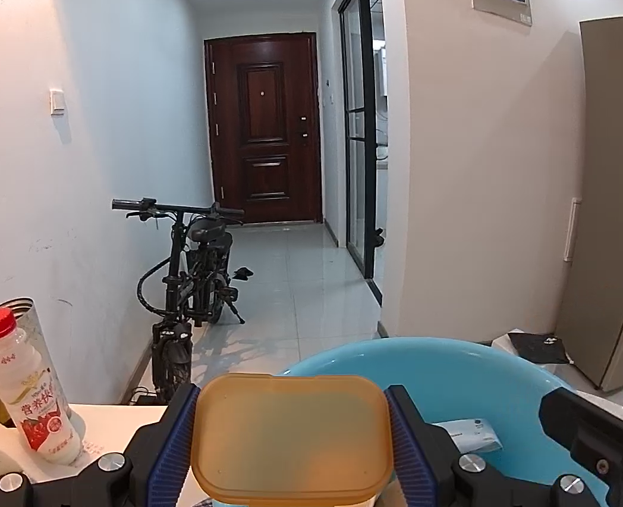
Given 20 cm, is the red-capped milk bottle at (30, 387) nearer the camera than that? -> no
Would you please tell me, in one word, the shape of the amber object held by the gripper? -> Rectangular
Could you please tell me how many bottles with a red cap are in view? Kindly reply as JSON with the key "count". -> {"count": 1}
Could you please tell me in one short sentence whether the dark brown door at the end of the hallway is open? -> No, the dark brown door is closed.
